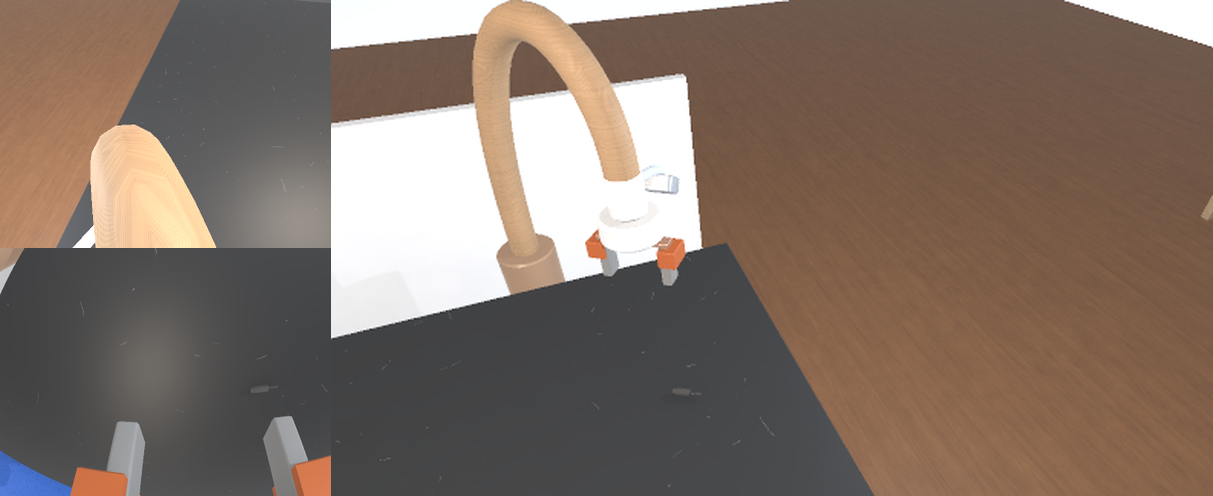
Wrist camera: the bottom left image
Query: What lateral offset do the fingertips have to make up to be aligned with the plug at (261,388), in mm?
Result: Maybe 78 millimeters right.
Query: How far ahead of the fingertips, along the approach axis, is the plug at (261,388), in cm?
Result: Roughly 10.5 centimeters.
